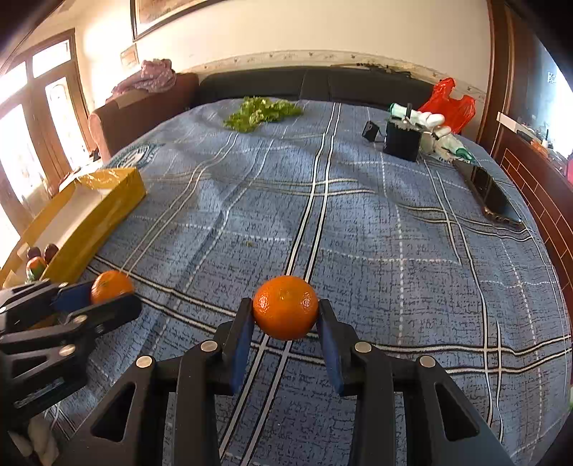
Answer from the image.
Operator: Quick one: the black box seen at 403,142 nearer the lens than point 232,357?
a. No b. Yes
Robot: a.
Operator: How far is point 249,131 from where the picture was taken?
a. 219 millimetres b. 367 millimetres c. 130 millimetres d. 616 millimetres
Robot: b.
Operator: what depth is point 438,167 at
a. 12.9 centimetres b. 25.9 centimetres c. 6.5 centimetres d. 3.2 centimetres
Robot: b.
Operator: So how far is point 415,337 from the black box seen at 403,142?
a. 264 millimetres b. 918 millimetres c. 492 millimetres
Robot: a.
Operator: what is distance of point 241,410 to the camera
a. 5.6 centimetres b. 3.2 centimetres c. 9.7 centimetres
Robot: c.
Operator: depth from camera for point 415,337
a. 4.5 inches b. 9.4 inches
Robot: a.
